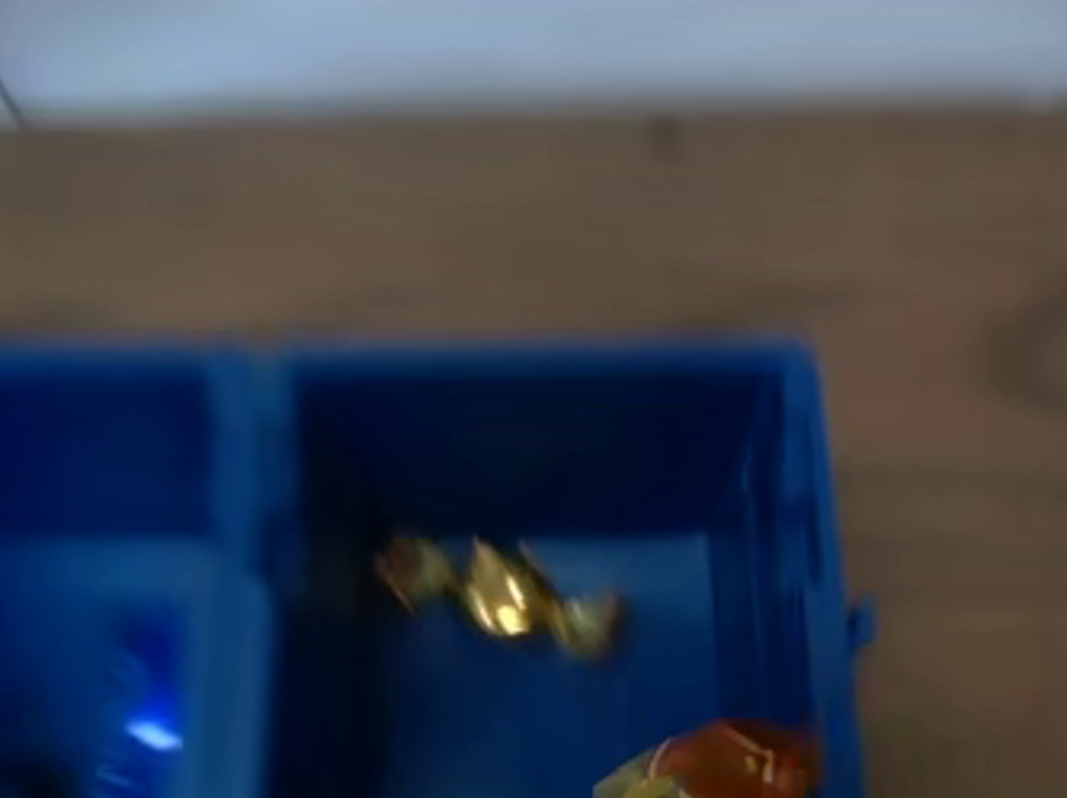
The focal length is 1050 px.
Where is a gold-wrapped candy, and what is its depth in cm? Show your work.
Position in the image: (504, 591)
Edges: (490, 632), (507, 554)
Apparent size = sqrt((507 - 490)**2 + (632 - 554)**2) = 80 px
Physical size ~ 1.9 cm
Distance from the camera = focal length * physical size / apparent size = 1050 * 1.9 / 80 = 24.9 cm
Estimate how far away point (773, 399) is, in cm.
19.5
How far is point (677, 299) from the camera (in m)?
0.29
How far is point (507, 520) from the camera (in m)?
0.24
